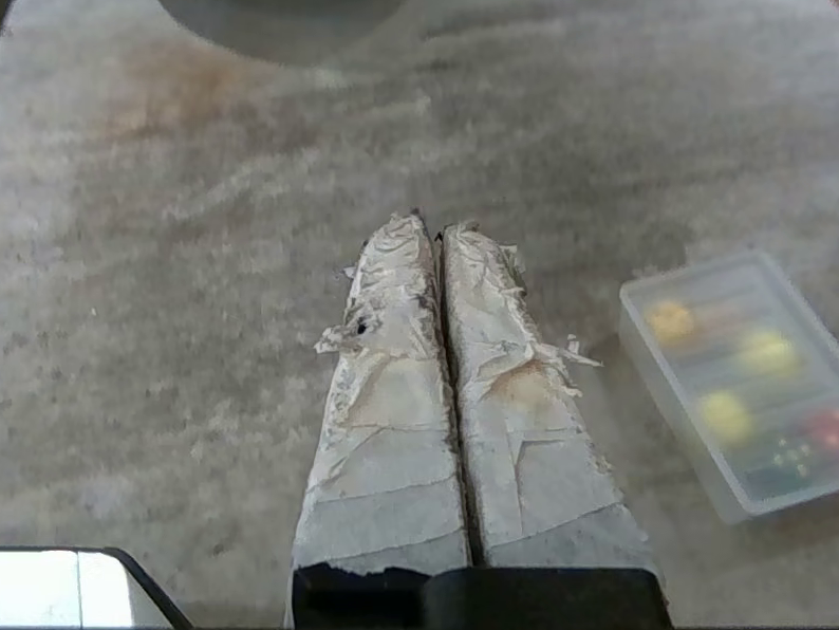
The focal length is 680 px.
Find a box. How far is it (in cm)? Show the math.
Location: (788, 431)
Opposite edges: (696, 265), (826, 494)
Size in the image = sqrt((826 - 696)^2 + (494 - 265)^2) = 263 px
Real size ≈ 26.7 cm
Depth = focal length * real size / size in the image = 680 * 26.7 / 263 = 69.0 cm
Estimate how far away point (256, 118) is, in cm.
109.1
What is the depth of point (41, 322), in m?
0.885
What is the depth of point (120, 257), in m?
0.940
